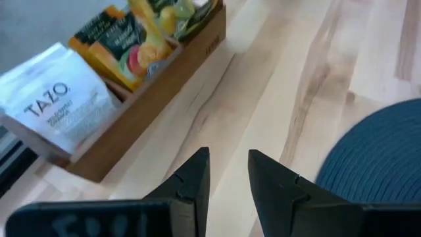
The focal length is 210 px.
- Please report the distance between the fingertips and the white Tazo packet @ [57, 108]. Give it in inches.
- It's 6.2 inches.
